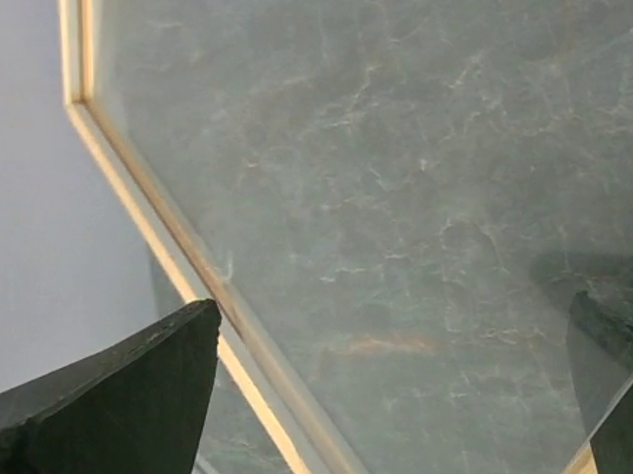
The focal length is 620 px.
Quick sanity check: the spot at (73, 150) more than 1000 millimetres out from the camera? No.
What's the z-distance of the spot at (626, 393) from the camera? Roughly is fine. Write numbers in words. One hundred four millimetres.
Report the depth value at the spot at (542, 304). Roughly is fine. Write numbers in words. One hundred sixty-seven millimetres.
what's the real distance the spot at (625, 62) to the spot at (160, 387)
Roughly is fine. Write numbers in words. One hundred twenty millimetres.
